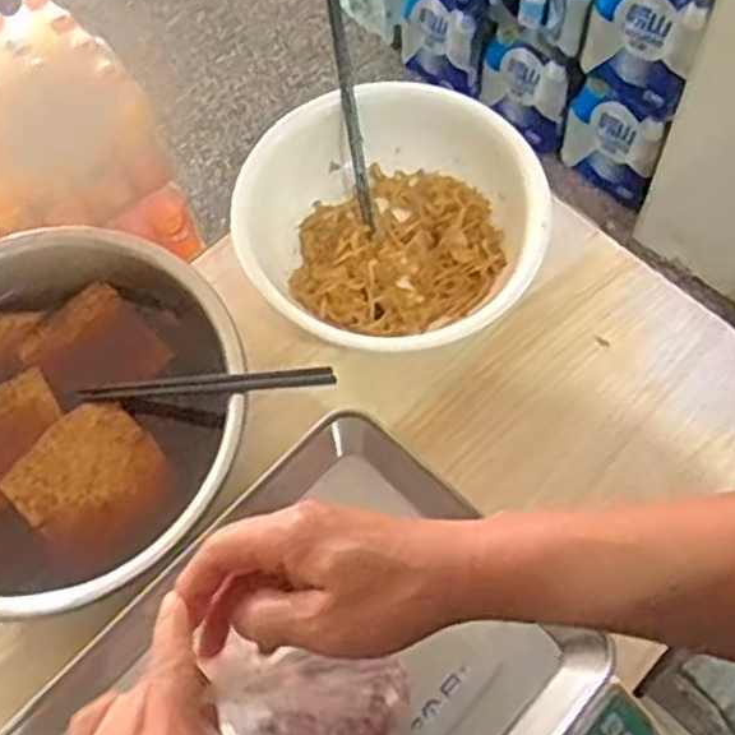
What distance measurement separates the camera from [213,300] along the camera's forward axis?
68.5 cm

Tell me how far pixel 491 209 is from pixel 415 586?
0.458 meters

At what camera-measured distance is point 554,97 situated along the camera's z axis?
1.672 m

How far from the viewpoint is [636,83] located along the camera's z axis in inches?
58.85

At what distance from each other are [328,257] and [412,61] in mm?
1268

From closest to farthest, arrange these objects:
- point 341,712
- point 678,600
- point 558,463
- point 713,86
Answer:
1. point 678,600
2. point 341,712
3. point 558,463
4. point 713,86

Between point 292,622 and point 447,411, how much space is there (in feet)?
1.220

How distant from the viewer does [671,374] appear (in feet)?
2.495

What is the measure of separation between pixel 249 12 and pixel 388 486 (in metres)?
1.698

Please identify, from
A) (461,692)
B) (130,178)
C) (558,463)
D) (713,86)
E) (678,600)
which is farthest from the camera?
(713,86)

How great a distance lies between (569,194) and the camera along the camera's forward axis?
5.929 feet

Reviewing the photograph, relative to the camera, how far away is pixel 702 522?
40.0 cm

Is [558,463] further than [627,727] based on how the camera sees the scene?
Yes

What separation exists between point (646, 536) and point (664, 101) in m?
1.253

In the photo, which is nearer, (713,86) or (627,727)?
(627,727)

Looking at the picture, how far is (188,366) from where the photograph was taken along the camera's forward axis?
0.720 meters

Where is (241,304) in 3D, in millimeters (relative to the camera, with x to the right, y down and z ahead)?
(-109, -56, 773)

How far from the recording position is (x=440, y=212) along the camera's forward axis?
31.29 inches

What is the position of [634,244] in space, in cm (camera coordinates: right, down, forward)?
(51.6, -24.1, 174.0)

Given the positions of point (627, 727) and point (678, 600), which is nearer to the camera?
point (678, 600)

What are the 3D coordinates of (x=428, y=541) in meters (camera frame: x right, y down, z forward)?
(0.027, 0.078, 0.421)

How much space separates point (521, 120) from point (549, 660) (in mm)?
1389

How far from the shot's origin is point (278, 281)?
0.735 metres
